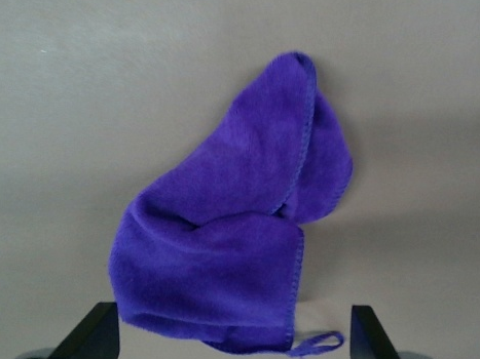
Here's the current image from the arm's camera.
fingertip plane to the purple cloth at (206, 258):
2.7 inches.
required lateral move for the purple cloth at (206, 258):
Left.
